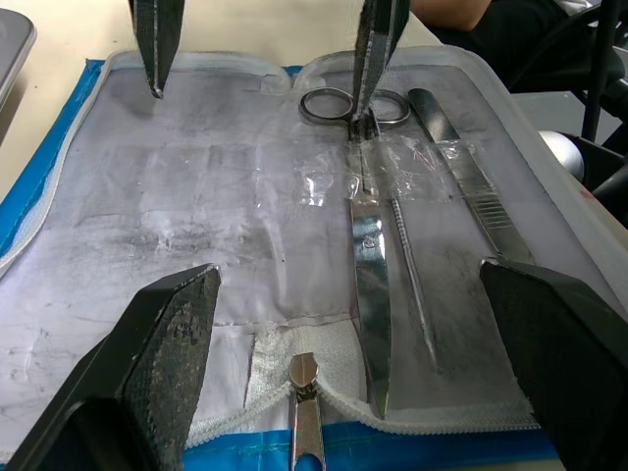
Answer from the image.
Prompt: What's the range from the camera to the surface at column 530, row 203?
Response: About 0.128 m.

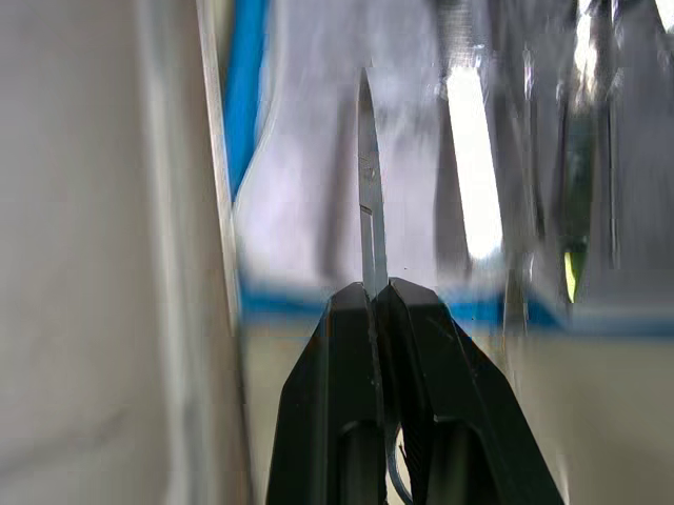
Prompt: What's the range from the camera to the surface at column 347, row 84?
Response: About 0.140 m.

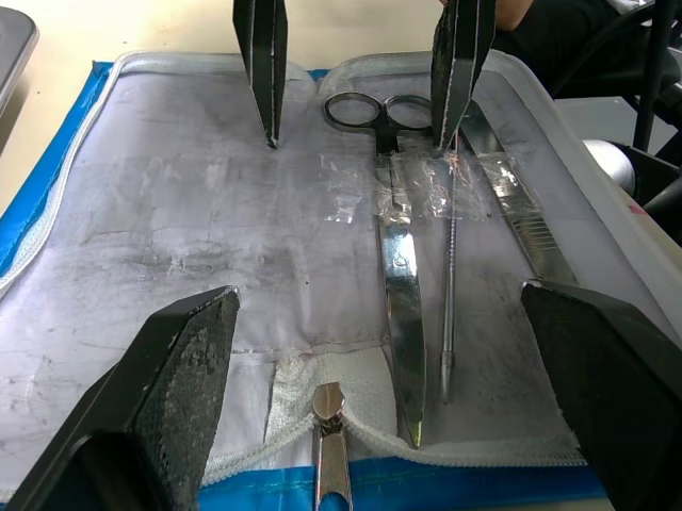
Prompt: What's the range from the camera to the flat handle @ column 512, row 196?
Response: About 0.138 m.

